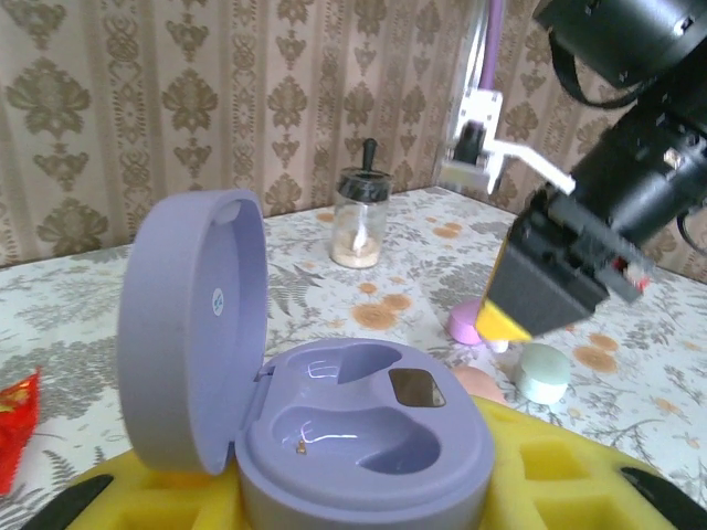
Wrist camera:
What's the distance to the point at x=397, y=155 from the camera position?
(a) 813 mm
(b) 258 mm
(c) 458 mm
a

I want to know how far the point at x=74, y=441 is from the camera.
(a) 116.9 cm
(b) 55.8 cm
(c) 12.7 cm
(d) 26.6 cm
d

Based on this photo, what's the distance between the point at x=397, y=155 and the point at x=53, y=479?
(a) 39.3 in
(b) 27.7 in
b

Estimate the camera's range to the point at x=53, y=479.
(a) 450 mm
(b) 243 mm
b

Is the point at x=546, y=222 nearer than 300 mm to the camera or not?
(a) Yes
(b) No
a

